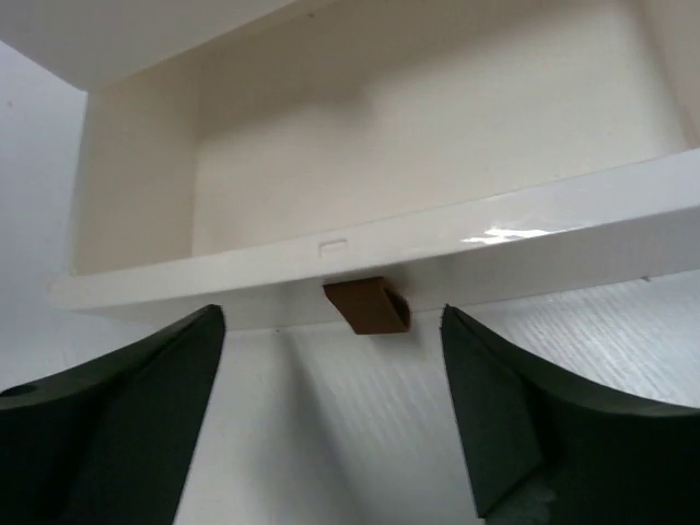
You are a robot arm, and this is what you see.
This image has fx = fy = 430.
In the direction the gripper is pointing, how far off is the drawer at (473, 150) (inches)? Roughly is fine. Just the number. 3
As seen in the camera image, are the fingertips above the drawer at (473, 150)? no
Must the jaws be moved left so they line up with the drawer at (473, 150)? no
